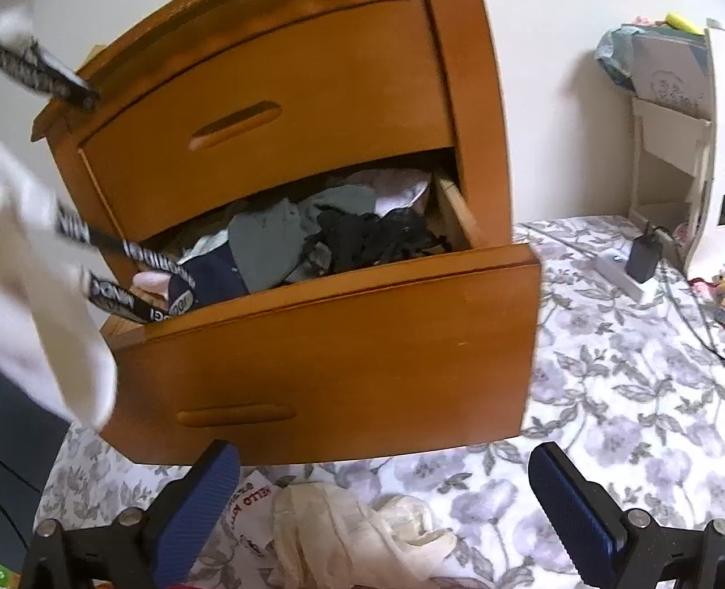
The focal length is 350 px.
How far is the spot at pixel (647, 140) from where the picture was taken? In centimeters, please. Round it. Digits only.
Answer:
50
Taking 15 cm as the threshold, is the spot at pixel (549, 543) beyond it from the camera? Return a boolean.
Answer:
True
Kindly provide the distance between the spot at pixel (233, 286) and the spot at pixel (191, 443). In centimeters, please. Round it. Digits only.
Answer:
15
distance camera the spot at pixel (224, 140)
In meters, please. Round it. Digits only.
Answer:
0.29
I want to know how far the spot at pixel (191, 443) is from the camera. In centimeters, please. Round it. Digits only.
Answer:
24
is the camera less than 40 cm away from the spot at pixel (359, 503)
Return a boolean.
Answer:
True
